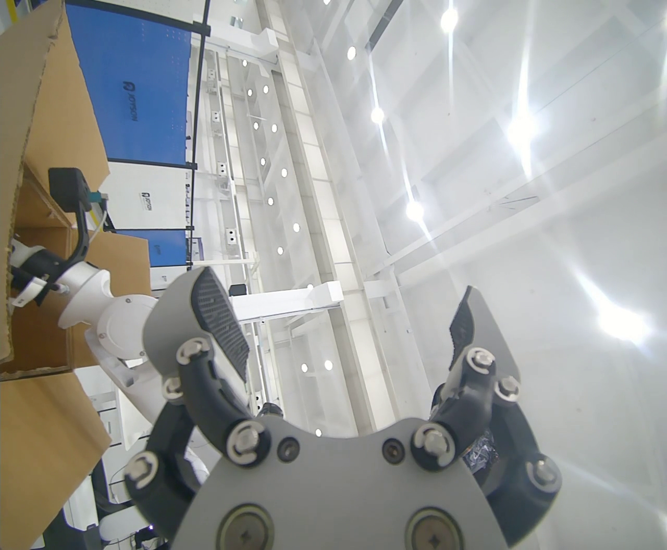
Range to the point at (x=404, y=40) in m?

about 3.40 m

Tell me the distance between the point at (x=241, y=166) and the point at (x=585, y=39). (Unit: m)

about 6.85 m

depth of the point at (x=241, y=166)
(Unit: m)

about 6.62 m

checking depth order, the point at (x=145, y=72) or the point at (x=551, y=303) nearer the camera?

the point at (x=145, y=72)

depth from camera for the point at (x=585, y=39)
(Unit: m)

about 1.88 m

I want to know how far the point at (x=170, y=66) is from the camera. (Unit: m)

about 1.80 m

